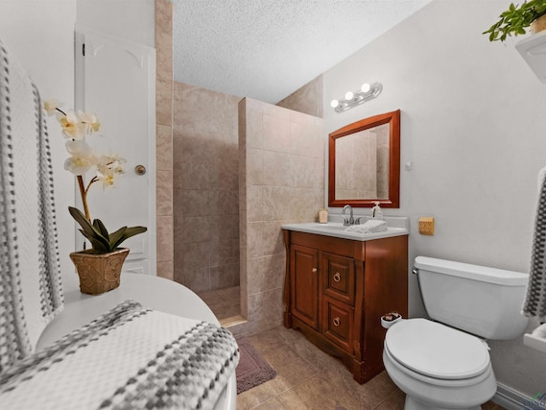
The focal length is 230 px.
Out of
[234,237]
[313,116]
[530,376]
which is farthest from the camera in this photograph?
[234,237]

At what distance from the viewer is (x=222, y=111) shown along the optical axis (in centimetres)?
273

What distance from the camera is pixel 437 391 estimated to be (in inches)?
36.0

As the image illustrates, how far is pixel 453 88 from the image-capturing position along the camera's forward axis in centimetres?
148

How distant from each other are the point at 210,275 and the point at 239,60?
2233 millimetres

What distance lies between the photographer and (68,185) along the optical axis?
2.59ft

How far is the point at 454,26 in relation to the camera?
1474 millimetres

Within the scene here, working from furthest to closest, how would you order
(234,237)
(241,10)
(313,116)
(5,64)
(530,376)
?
(234,237) > (313,116) > (241,10) > (530,376) > (5,64)

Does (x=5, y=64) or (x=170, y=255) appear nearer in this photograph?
(x=5, y=64)

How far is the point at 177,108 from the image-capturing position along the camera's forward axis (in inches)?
95.4

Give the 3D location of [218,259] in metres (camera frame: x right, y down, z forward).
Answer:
(-0.67, 0.66, 2.75)

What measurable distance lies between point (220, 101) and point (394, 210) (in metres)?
2.18

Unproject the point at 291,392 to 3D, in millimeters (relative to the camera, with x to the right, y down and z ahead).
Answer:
(93, 1033, 1293)

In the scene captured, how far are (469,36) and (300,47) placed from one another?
3.55 ft

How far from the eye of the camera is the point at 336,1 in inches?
58.7

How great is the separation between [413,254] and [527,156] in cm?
78

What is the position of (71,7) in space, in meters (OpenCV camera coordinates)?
(-0.89, -0.87, 0.97)

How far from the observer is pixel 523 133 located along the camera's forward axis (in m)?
1.24

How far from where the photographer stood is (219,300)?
242 cm

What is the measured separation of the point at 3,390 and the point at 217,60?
2361 mm

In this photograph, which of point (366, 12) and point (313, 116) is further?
point (313, 116)

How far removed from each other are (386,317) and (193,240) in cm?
199

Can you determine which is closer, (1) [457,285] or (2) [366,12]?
(1) [457,285]
